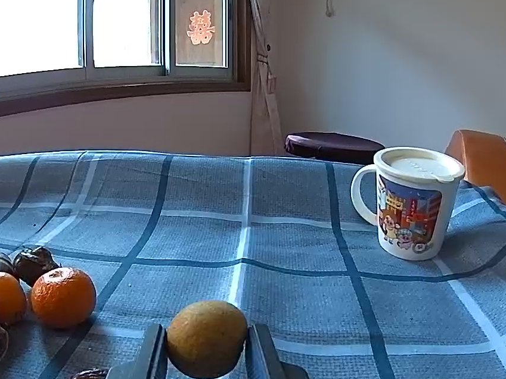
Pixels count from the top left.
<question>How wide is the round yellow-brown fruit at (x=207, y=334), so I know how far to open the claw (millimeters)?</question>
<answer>Looks like 24 mm.</answer>
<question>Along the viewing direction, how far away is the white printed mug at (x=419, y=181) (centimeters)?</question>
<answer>I'd estimate 28.8 cm.</answer>
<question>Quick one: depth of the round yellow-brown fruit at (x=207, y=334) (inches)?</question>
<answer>The round yellow-brown fruit at (x=207, y=334) sits about 4.3 in away.</answer>
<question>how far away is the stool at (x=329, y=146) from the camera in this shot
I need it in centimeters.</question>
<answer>It's 186.3 cm away.</answer>
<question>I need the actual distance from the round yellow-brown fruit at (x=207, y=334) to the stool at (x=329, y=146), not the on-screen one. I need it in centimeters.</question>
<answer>Just about 196.1 cm.</answer>
